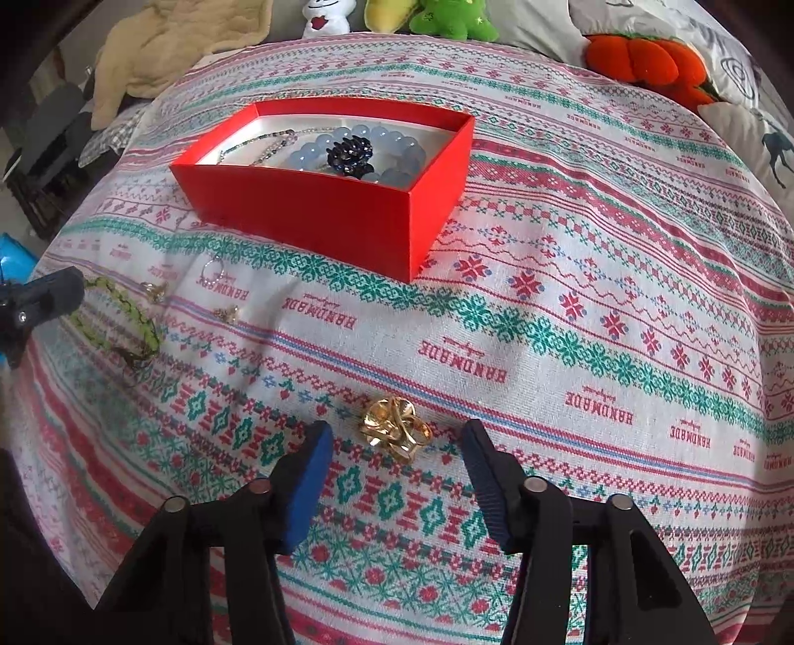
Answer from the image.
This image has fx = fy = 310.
Q: Set the gripper width for the gold flower brooch near (395, 428): how wide is it?
A: 0.03 meters
Q: Q: distance between the patterned bedspread near (595, 278) and the gold flower brooch near (395, 428)?
A: 0.14 meters
Q: Compare the depth of the gold flower brooch near (395, 428) and the patterned bedspread near (595, 278). Which is farther?
A: The patterned bedspread
